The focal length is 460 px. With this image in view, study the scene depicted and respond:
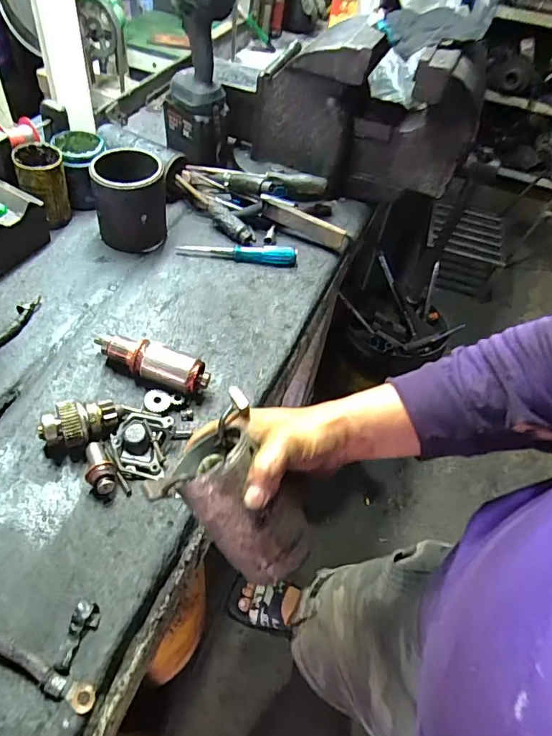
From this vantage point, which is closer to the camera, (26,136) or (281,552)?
(281,552)

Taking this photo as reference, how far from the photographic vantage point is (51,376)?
0.58 m

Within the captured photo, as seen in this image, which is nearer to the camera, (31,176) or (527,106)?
(31,176)

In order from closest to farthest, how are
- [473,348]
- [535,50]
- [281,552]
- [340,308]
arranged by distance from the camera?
1. [281,552]
2. [473,348]
3. [340,308]
4. [535,50]

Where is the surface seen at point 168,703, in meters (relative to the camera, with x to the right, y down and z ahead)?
(-0.247, 0.754, 1.057)

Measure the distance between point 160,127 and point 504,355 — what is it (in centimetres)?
90.5

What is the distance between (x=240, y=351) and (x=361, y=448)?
297 millimetres

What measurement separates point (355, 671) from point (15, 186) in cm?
80.9

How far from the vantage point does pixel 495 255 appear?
194.2cm

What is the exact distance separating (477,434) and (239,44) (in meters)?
1.29

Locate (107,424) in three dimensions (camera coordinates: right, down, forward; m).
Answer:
(-0.202, 0.066, 0.538)

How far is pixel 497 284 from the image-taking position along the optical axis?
6.816 feet

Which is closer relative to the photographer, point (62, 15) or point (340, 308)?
point (62, 15)

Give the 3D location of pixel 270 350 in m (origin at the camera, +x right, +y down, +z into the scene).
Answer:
(-0.011, -0.027, 0.672)

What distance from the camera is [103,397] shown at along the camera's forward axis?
1.933ft

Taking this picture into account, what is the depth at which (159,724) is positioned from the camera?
1.04 meters

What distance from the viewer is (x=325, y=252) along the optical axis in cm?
80.9

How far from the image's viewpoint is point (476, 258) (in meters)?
1.97

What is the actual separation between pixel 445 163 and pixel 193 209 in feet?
1.44

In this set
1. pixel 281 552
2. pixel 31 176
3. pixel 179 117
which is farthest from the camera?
pixel 179 117

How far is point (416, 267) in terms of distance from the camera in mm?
1898

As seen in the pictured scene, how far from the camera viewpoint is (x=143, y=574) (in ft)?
1.55

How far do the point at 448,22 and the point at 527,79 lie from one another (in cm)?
194.5
